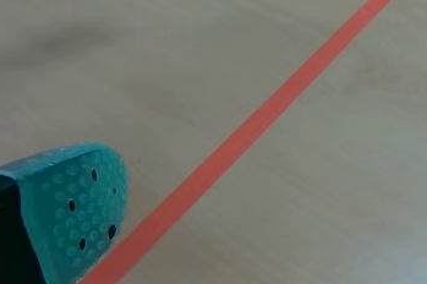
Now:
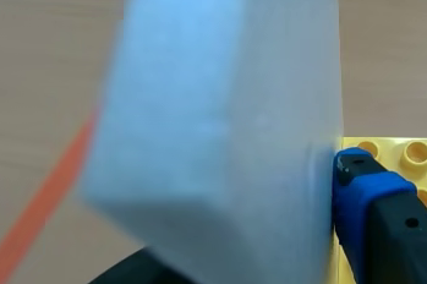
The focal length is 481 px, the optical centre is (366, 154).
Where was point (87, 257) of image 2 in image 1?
[341, 112]
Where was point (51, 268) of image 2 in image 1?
[317, 111]
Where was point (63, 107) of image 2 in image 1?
[334, 5]
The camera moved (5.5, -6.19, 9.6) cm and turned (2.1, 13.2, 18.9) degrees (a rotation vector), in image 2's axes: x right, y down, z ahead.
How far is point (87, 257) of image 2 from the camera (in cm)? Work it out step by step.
In image 1: (341, 112)
Lens distortion: small
With the camera's turn undone = (341, 112) rotated by (-2.1, -13.2, -18.9) degrees = (219, 158)
Disparity in x = 219 - 87 = 132 px
Pixels from centre = 219 - 366 = -147 px
Depth = (focal length * move right - pixels from centre * move ahead) / disparity = (481 * 5.5 - (-147) * 9.6) / 132 = (2645.5 - (-1411.2)) / 132 = 4056.7 / 132 = 30.7 cm
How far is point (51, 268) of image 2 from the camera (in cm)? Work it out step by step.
In image 1: (317, 111)
Lens distortion: too large to triangulate
Estimated depth ≈ 29.3 cm
